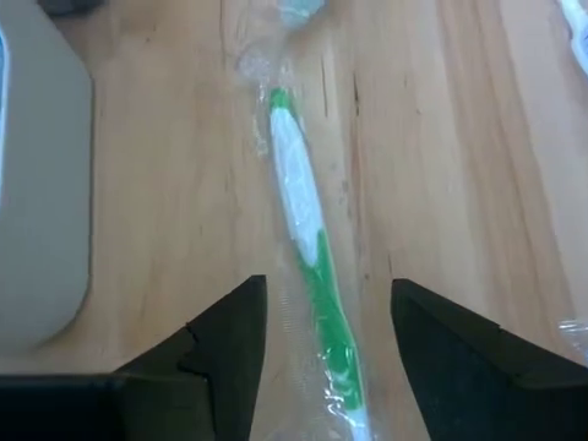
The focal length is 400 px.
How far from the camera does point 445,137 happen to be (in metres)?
0.151

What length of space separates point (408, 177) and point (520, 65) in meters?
0.064

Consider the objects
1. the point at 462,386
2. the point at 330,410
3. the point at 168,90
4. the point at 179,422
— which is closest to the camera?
the point at 179,422

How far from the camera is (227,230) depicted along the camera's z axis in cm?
14.8

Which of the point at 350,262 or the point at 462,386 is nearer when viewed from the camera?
the point at 462,386

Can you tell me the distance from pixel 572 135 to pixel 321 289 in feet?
0.363

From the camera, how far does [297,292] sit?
0.468 ft

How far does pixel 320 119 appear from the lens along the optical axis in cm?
15.4

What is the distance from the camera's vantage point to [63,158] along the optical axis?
136mm

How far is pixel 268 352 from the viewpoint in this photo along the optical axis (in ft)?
0.456

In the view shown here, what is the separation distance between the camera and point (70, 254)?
13.4 cm

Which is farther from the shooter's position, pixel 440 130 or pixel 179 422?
pixel 440 130

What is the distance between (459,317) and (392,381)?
0.066 meters

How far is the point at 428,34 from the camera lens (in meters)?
0.159

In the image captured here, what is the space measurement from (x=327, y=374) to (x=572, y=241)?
99 millimetres

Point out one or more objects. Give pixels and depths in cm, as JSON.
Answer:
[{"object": "green toothbrush", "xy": [309, 263], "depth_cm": 14.3}]

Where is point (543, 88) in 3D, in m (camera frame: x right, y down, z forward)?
(0.096, -0.051, 0.152)

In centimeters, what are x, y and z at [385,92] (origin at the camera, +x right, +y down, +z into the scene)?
(3.6, -5.0, 15.6)
